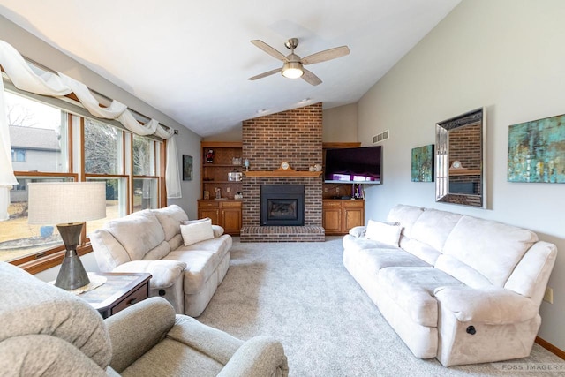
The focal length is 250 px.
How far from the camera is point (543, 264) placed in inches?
67.0

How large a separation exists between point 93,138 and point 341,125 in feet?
17.2

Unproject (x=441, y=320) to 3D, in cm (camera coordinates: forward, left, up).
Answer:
(176, -113, -93)

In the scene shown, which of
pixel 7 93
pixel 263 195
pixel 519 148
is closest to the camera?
pixel 7 93

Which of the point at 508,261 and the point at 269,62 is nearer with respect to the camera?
the point at 508,261

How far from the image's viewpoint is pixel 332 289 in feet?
9.79

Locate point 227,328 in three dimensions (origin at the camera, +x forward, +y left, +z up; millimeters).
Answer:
(2189, 486, -1237)

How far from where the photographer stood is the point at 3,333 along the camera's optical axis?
0.51m

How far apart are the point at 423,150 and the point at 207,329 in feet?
11.3

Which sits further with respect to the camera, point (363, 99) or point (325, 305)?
point (363, 99)

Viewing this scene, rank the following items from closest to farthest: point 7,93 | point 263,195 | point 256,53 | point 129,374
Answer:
point 129,374 < point 7,93 < point 256,53 < point 263,195

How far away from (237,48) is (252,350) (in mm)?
2721

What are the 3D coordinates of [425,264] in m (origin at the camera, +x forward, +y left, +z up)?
(2.58, -1.48, -0.79)

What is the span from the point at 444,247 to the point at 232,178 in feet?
15.3

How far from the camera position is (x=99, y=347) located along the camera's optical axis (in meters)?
0.67

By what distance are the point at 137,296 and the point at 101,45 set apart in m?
2.07

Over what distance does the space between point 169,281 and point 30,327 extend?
1652 millimetres

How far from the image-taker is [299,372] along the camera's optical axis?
1.71 metres

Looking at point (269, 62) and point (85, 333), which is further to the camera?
point (269, 62)

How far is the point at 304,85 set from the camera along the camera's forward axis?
13.8 feet

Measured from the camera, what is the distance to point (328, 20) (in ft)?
8.57

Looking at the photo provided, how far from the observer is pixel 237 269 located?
3.59 m

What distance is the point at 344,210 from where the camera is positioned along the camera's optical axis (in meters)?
5.77
